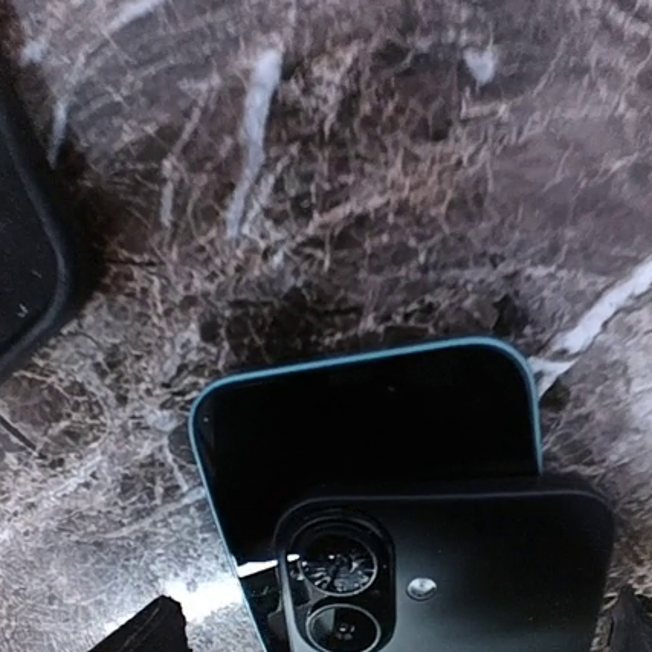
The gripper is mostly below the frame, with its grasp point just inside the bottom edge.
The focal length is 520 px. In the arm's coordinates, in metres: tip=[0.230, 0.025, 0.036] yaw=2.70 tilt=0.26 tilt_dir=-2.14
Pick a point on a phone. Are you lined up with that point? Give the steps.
Phone: pixel (445, 603)
Going straight down, the gripper lands at: (398, 608)
Error right in the image ≈ 0.009 m
Error up in the image ≈ 0.001 m
Image right, in the arm's axes = (cos(yaw), sin(yaw)) = (cos(2.70), sin(2.70)) = (-0.904, 0.427)
Image up, in the arm's axes = (-sin(yaw), cos(yaw)) = (-0.427, -0.904)
Move = error right × image right + error up × image up = 0.009 × (-0.904, 0.427) + 0.001 × (-0.427, -0.904) = (-0.009, 0.003) m
Goal = tip + move = (0.230, 0.025) + (-0.009, 0.003) = (0.221, 0.028) m
Length of the move = √((-0.009)² + 0.003²) = 0.009 m
Lined up (within 0.02 m)? 0.009 < 0.02, so yes
